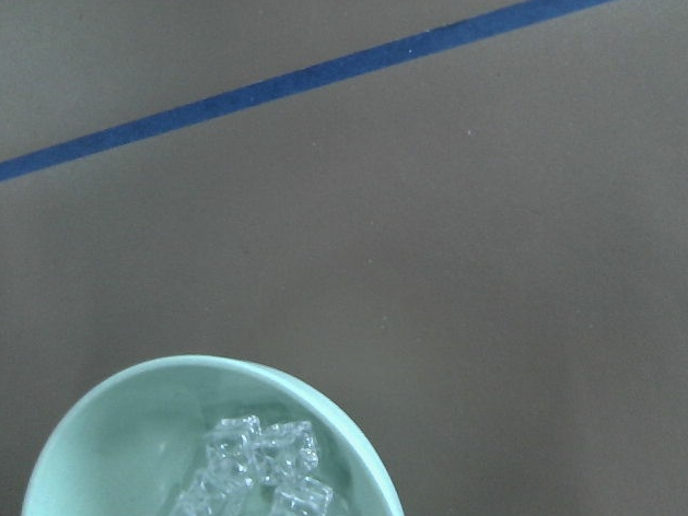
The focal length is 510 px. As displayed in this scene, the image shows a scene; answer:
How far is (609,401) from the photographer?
7.09 inches

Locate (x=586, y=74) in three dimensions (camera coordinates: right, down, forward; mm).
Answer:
(91, -68, 188)

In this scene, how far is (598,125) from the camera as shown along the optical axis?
186 mm

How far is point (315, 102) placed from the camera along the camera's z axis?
0.216m

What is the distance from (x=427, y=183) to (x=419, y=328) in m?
0.058

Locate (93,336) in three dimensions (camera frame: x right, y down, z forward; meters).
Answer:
(-0.118, 0.037, 0.239)

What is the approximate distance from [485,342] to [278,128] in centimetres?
12.4

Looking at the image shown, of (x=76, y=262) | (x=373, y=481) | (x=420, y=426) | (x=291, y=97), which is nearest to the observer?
(x=373, y=481)

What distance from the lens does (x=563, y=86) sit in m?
0.190

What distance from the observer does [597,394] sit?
0.181 meters

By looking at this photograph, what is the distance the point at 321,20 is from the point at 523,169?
10.7 cm

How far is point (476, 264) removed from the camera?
0.639 feet

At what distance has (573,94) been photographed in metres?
0.189

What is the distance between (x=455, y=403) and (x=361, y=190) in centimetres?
9.2

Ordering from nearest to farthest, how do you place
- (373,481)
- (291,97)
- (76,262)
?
(373,481), (291,97), (76,262)

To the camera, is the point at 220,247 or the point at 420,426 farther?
the point at 220,247

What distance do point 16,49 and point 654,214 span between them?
1.005ft

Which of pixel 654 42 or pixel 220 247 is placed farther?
pixel 220 247

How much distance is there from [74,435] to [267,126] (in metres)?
0.142

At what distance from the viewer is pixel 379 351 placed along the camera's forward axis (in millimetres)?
203

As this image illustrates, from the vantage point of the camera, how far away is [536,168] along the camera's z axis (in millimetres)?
191

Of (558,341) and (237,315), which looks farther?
(237,315)

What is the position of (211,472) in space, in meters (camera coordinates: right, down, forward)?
(-0.053, 0.086, 0.203)
